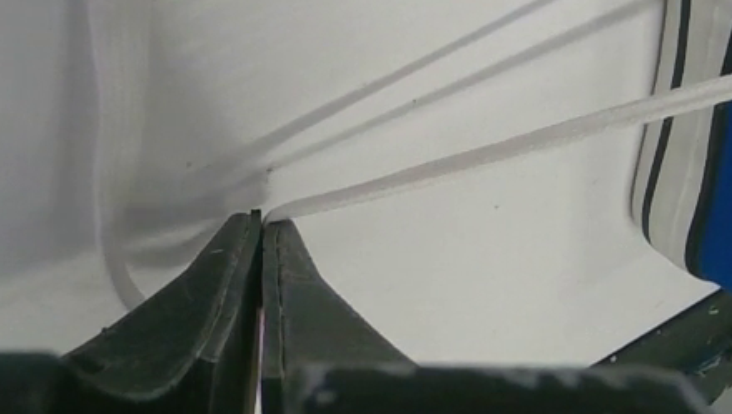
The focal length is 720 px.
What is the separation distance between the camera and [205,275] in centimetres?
10.6

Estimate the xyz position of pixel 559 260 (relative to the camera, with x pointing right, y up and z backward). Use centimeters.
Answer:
(6.4, -1.7, -25.1)

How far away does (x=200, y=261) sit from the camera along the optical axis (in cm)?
11.2

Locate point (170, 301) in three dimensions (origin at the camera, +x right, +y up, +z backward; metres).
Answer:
(-0.026, -0.013, -0.096)

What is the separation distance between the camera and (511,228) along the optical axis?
223 mm

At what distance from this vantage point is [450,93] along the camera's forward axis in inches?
6.69

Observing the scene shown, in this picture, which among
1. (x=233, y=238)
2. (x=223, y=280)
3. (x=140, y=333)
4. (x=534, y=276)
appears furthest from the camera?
(x=534, y=276)

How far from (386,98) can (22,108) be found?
7.7 cm

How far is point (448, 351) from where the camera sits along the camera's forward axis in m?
0.256

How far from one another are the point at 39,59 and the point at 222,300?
5.4cm

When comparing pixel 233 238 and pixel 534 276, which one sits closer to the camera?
pixel 233 238

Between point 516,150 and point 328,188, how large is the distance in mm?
54

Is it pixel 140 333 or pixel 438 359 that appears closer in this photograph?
pixel 140 333

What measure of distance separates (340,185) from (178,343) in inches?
3.68

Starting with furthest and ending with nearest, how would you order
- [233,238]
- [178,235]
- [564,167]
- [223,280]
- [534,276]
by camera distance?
[534,276] → [564,167] → [178,235] → [233,238] → [223,280]

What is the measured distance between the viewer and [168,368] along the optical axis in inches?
2.87

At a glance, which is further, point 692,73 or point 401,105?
point 692,73

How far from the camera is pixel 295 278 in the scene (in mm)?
106

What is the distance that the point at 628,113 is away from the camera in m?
0.202

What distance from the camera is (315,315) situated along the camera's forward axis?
93 mm

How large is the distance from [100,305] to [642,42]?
0.494 feet

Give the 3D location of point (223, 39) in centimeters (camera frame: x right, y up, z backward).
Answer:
(-2.6, 3.1, -12.9)
